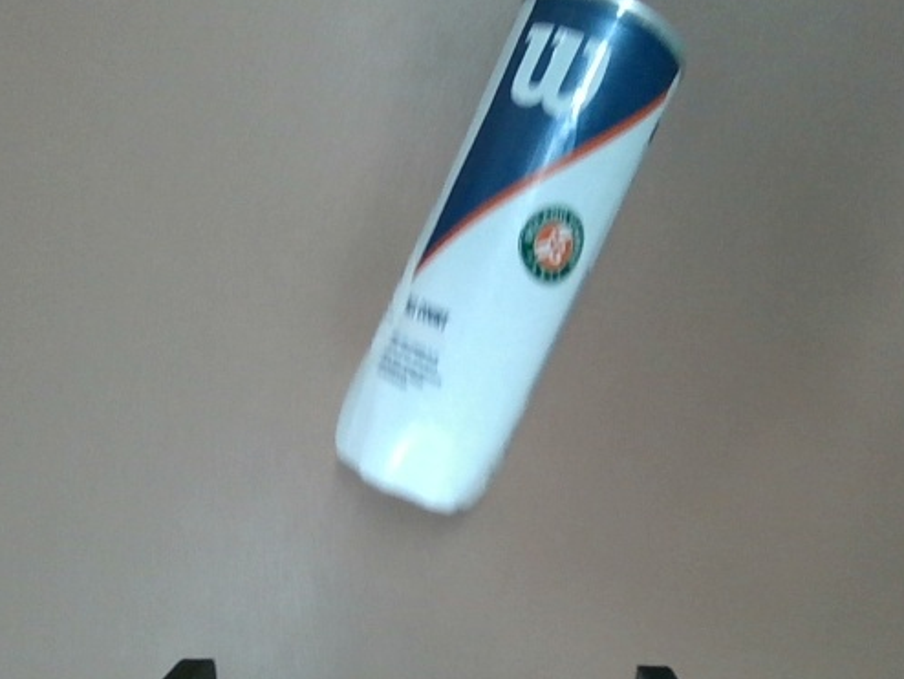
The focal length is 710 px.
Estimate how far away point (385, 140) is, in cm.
33.6
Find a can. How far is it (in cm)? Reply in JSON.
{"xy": [582, 83], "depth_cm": 26.7}
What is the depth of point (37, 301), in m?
0.332
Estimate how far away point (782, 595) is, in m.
0.395
